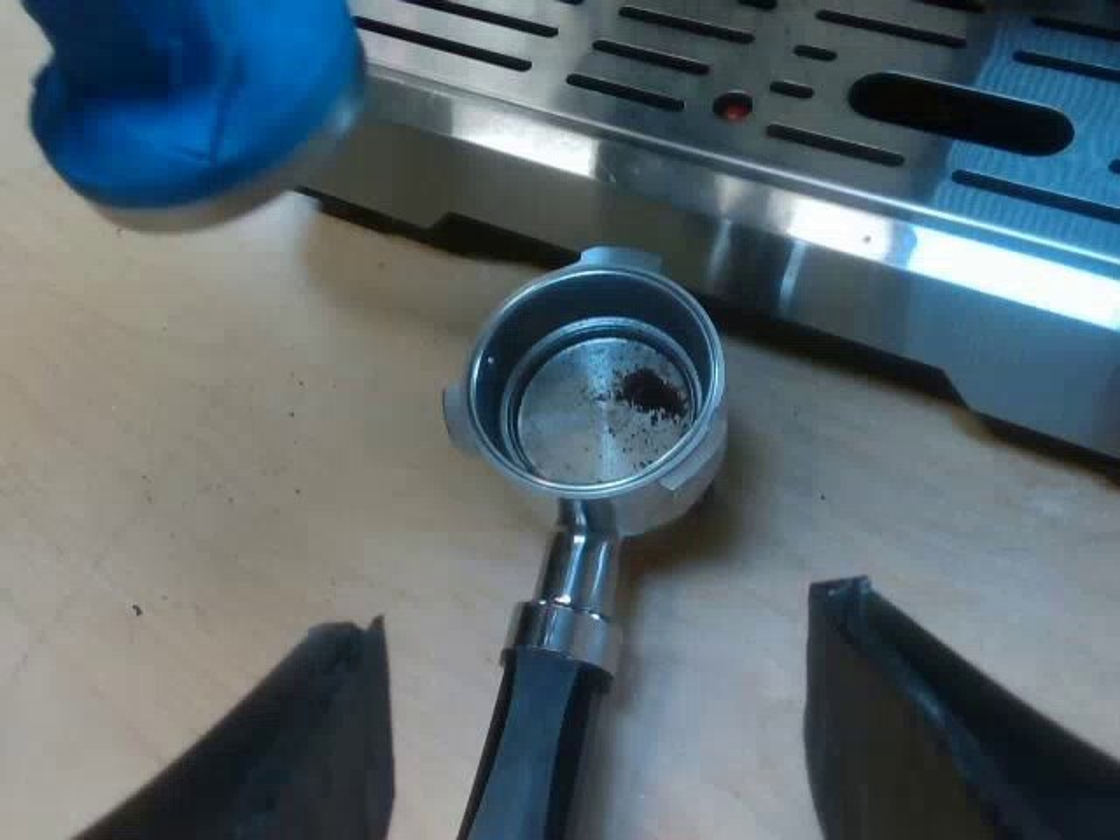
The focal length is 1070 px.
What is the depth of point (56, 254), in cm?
38.0
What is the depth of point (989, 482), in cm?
28.0
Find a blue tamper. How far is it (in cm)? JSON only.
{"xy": [175, 97], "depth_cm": 14.6}
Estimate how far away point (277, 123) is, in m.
0.147
